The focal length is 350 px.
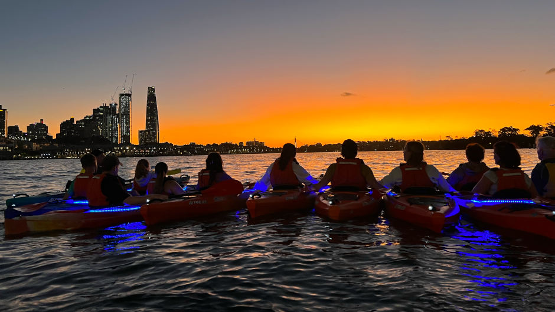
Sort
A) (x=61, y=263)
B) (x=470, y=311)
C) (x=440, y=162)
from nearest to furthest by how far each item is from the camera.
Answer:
(x=470, y=311) < (x=61, y=263) < (x=440, y=162)

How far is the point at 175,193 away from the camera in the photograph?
10.5 metres

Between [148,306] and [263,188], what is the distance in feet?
24.6

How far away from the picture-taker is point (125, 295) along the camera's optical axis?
4742 mm

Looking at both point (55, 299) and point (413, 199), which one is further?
point (413, 199)

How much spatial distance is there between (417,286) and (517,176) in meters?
4.91

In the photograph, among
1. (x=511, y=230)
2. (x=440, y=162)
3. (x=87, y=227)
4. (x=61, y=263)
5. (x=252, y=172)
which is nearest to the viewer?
(x=61, y=263)

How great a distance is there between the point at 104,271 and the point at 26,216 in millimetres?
4418

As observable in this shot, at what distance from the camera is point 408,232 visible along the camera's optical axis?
26.7 feet

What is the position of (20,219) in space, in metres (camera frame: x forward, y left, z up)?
(8.67, 6.28, -1.56)

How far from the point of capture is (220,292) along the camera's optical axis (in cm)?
481

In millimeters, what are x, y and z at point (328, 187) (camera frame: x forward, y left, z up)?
(13031, -1879, -1173)

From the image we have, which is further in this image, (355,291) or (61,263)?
(61,263)

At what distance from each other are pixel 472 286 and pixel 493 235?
3560 mm

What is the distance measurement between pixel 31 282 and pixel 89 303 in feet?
5.20

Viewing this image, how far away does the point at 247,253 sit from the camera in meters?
6.80

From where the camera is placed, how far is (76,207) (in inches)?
370

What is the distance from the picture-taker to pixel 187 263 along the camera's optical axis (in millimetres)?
6195

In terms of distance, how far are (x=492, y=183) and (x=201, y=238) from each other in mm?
6915

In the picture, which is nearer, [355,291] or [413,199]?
[355,291]

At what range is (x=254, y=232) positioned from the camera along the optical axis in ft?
28.9

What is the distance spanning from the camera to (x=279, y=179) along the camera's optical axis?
11375mm

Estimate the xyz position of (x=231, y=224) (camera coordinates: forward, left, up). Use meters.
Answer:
(9.92, 1.30, -1.92)
